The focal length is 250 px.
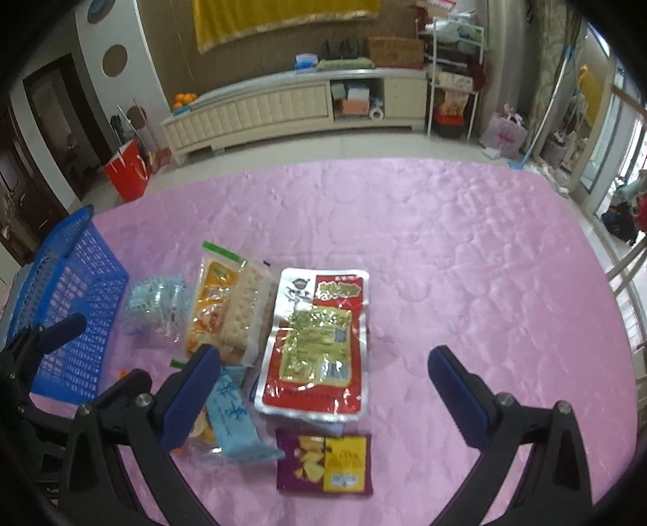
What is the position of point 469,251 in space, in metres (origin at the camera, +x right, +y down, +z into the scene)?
(0.160, -0.027, 0.238)

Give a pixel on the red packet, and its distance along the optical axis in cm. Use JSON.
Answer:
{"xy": [319, 344], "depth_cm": 18.3}

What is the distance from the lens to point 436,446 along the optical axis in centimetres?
14.1

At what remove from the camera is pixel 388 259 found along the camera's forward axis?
0.245m

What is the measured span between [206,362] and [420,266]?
21.2 centimetres

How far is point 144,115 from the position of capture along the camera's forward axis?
1.276 metres

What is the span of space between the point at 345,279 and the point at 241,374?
120 mm

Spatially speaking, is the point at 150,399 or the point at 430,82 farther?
the point at 430,82

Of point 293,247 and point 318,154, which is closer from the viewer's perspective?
point 293,247

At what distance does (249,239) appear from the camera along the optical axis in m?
0.284

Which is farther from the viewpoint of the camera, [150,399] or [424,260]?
[424,260]

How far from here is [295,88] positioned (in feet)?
3.566

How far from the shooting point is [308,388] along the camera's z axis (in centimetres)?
16.3

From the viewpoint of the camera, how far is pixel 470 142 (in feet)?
4.003

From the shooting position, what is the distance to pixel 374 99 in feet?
3.883

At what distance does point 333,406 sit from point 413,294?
12.4cm

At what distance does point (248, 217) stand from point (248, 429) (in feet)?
0.822

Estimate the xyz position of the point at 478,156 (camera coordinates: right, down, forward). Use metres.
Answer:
(0.904, -0.696, 1.123)
